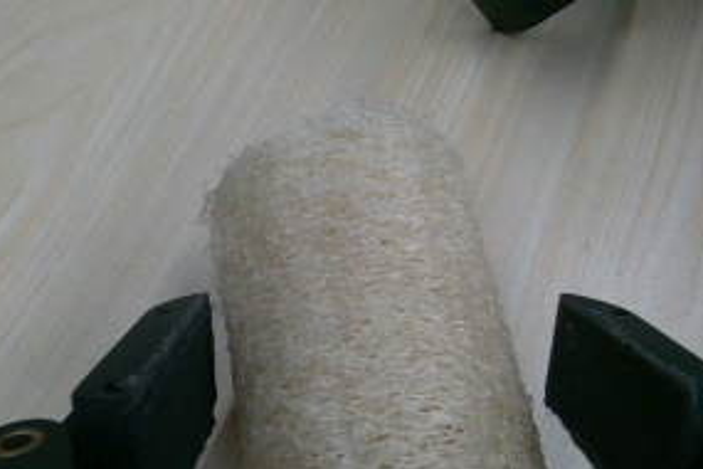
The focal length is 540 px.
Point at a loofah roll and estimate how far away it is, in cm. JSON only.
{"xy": [373, 371], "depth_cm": 7.2}
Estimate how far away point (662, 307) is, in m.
0.130
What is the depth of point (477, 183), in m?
0.141
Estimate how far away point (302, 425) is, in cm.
7.4
